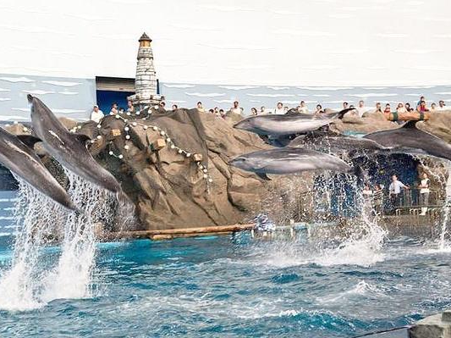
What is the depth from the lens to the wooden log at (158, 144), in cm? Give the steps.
Edge pixels: (151, 149), (165, 140)
Real size across the view ~ 38.6 cm
Apparent size = sqrt((165 - 151)**2 + (149 - 140)**2) = 17 px
Focal length ~ 690 px
Depth = focal length * real size / apparent size = 690 * 38.6 / 17 = 1566.7 cm
